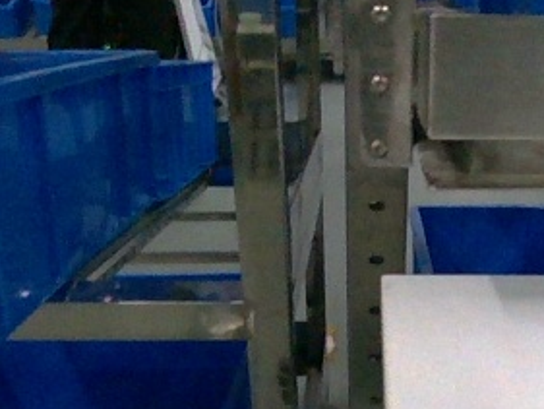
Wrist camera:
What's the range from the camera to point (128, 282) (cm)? Depth: 71.3 centimetres.
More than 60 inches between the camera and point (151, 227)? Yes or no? no
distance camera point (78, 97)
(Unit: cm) About 71.6 centimetres.
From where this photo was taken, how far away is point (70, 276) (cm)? Roughly 69.9 centimetres from the viewpoint.
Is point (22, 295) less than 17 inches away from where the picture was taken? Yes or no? no
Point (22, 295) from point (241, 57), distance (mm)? Just about 231 millimetres.
